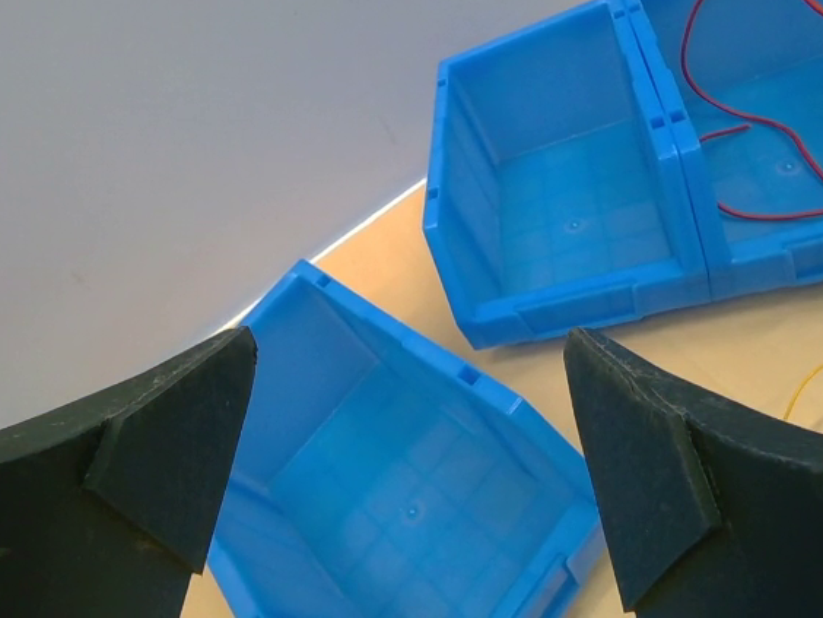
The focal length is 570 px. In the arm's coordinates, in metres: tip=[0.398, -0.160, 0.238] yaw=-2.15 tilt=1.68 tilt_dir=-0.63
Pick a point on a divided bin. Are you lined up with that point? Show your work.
Divided bin: pixel (559, 216)
Spot straight below the gripper: (580, 553)
Offset right in the picture ≈ 0.025 m (measured in the arm's xy plane; from this camera angle, the point appears left of the landing spot)
Offset up in the picture ≈ 0.267 m
Picture right, in the arm's axes = (cos(yaw), sin(yaw)) = (cos(-2.15), sin(-2.15)) = (-0.547, -0.837)
Picture up, in the arm's axes = (-sin(yaw), cos(yaw)) = (0.837, -0.547)
Move = offset right · picture right + offset up · picture up = 0.025 · (-0.547, -0.837) + 0.267 · (0.837, -0.547) = (0.210, -0.167) m
Target = tip + move = (0.398, -0.160) + (0.210, -0.167) = (0.608, -0.327) m
Length of the move = √(0.210² + (-0.167)²) = 0.268 m
Lined up (within 0.02 m)? 0.268 ≥ 0.02, so no
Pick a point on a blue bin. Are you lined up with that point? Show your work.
Blue bin: pixel (400, 487)
Spot straight below the gripper: (580, 553)
Offset right in the picture ≈ -0.117 m
Offset up in the picture ≈ 0.075 m
Picture right, in the arm's axes = (cos(yaw), sin(yaw)) = (cos(-2.15), sin(-2.15)) = (-0.547, -0.837)
Picture up, in the arm's axes = (-sin(yaw), cos(yaw)) = (0.837, -0.547)
Move = offset right · picture right + offset up · picture up = -0.117 · (-0.547, -0.837) + 0.075 · (0.837, -0.547) = (0.127, 0.057) m
Target = tip + move = (0.398, -0.160) + (0.127, 0.057) = (0.525, -0.103) m
Length of the move = √(0.127² + 0.057²) = 0.139 m
Lined up (within 0.02 m)? 0.139 ≥ 0.02, so no
